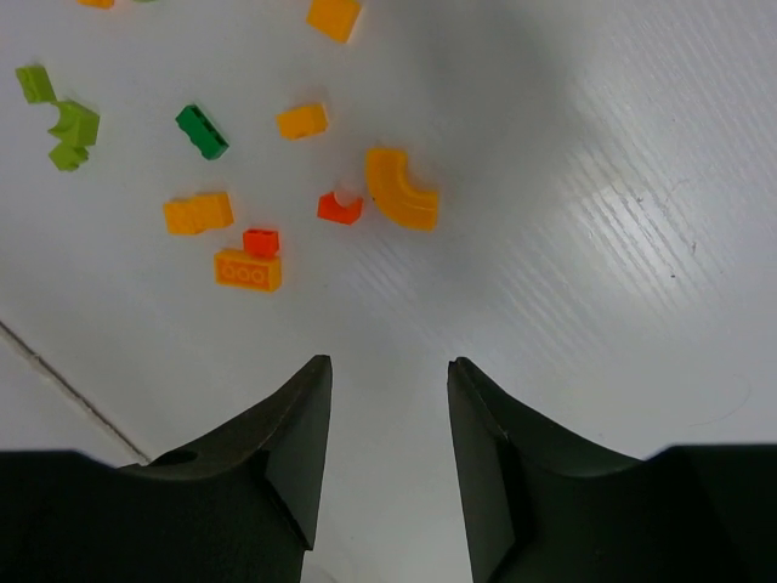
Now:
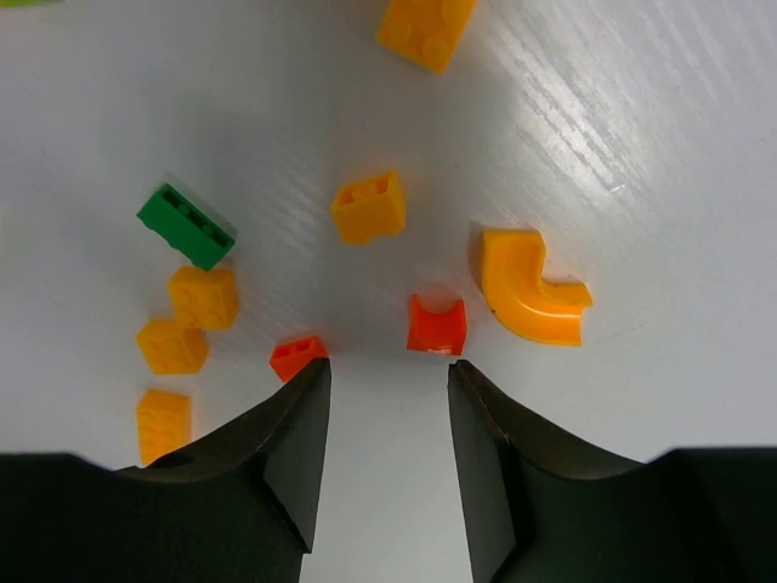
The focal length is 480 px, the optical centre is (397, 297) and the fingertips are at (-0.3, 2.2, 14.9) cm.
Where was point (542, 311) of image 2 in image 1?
[406, 202]
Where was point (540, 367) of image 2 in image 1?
[404, 242]
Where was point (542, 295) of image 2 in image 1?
[405, 191]
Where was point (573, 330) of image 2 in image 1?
[428, 220]
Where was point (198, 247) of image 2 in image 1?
[207, 143]
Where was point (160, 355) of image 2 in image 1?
[175, 218]
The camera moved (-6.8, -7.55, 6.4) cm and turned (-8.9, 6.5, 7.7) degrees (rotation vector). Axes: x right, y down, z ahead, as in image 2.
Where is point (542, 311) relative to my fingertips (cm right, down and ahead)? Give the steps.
Same point in image 1: (406, 202)
Lens distortion: small
Corrected for the turn = (406, 202) rotated by (8.9, -6.5, -7.7) degrees = (332, 124)
Shift in x = 332 - 542 = -210 px
Pixels from centre = 332 - 397 = -65 px
Depth = (focal length · move right - pixels from centre · move ahead) / shift = (480 · (-6.8) - (-65) · 6.4) / (-210) = (-3264 - (-416)) / (-210) = -2848 / (-210) = 13.6 cm
Right of the camera = (x - centre x) · depth / focal length = (542 - 397) · 13.6 / 480 = 4.1 cm
Down from the camera = (y - centre y) · depth / focal length = (311 - 297) · 13.6 / 480 = 0.4 cm
Offset = (right, down, depth) - fingertips = (4.1, 0.4, 13.6) - (-0.3, 2.2, 14.9) = (4.4, -1.8, -1.3) cm
Between the fingers? no
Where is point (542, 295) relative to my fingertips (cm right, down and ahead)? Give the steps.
Same point in image 1: (405, 191)
Lens distortion: small
Corrected for the turn = (405, 191) rotated by (8.9, -6.5, -7.7) degrees = (329, 112)
Shift in x = 329 - 542 = -213 px
Pixels from centre = 329 - 397 = -68 px
Depth = (focal length · move right - pixels from centre · move ahead) / shift = (480 · (-6.8) - (-68) · 6.4) / (-213) = (-3264 - (-435.2)) / (-213) = -2828.8 / (-213) = 13.3 cm
Right of the camera = (x - centre x) · depth / focal length = (542 - 397) · 13.3 / 480 = 4.0 cm
Down from the camera = (y - centre y) · depth / focal length = (295 - 297) · 13.3 / 480 = -0.1 cm
Offset = (right, down, depth) - fingertips = (4.0, -0.1, 13.3) - (-0.3, 2.2, 14.9) = (4.3, -2.3, -1.6) cm
Between the fingers? no
